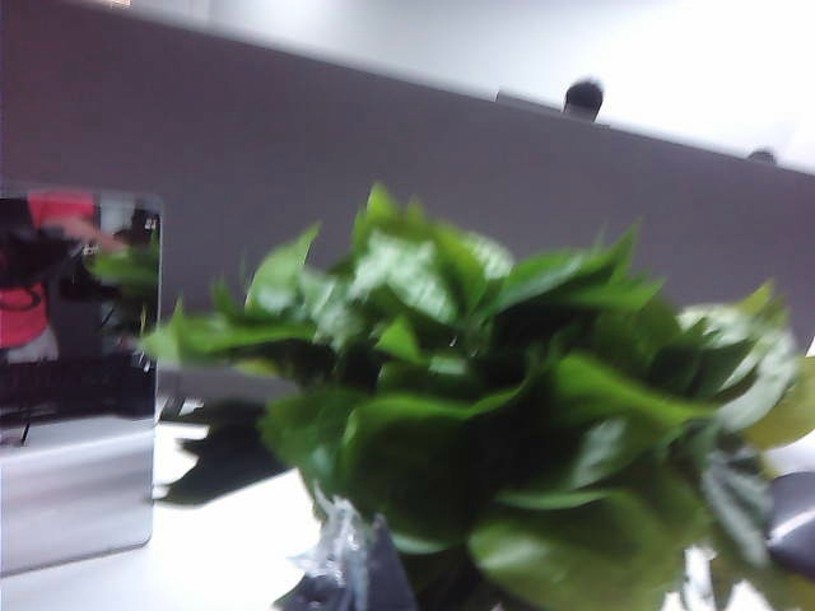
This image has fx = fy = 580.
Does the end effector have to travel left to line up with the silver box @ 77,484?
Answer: Yes.
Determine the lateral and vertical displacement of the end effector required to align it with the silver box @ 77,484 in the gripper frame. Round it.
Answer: Left 22 centimetres, then down 21 centimetres.
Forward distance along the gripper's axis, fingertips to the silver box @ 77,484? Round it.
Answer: 21 centimetres.
